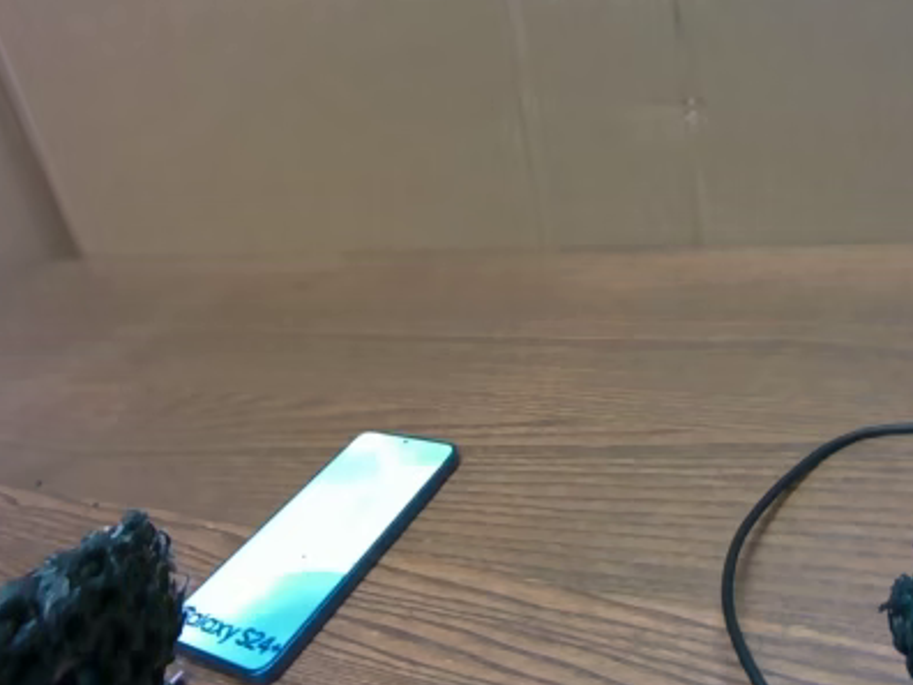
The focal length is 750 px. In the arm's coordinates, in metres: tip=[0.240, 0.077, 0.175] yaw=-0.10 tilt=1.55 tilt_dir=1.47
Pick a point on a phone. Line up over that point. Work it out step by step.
Phone: pixel (270, 598)
Where the gripper would land: below the picture
Offset right in the picture ~ -0.169 m
Offset up in the picture ~ 0.181 m
Picture right, in the arm's axes = (cos(yaw), sin(yaw)) = (cos(-0.10), sin(-0.10)) = (0.995, -0.100)
Picture up, in the arm's axes = (-sin(yaw), cos(yaw)) = (0.100, 0.995)
Move = offset right * picture right + offset up * picture up = -0.169 * (0.995, -0.100) + 0.181 * (0.100, 0.995) = (-0.150, 0.197) m
Goal = tip + move = (0.240, 0.077) + (-0.150, 0.197) = (0.090, 0.274) m
Length of the move = sqrt((-0.150)**2 + 0.197**2) = 0.248 m
Lined up before moving (within 0.02 m)? 0.248 >= 0.02, so no
